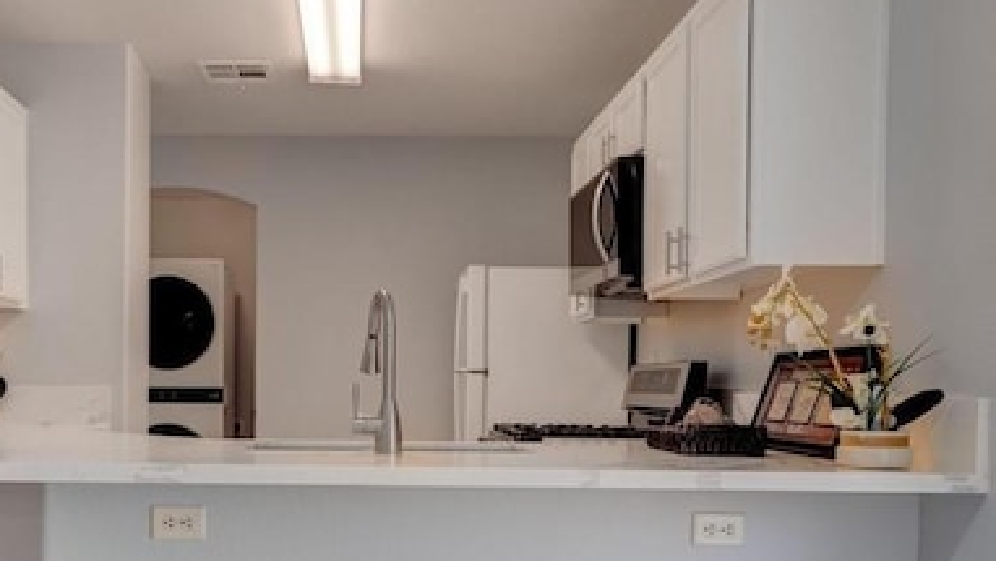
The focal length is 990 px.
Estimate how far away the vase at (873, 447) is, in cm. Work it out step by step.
Endpoints: (835, 449), (911, 450)
Actual size ≈ 15.7 cm
Apparent size = √((911 − 835)² + (450 − 449)²) = 76 px
Depth = focal length × actual size / apparent size = 990 × 15.7 / 76 = 204.5 cm
